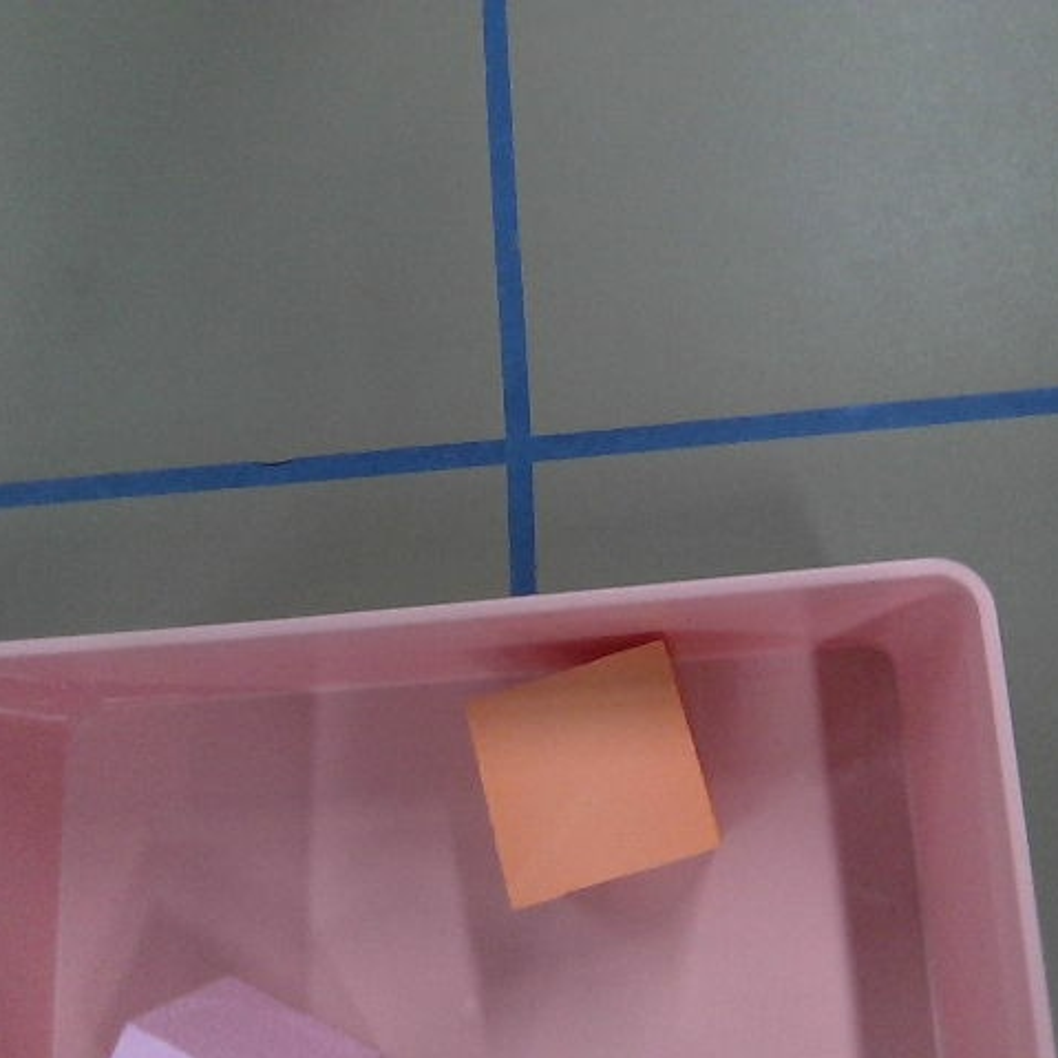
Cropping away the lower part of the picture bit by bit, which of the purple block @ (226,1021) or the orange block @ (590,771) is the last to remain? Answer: the orange block
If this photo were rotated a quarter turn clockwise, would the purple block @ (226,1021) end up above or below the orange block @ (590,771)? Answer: above
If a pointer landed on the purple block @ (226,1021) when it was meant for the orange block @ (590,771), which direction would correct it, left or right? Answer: right
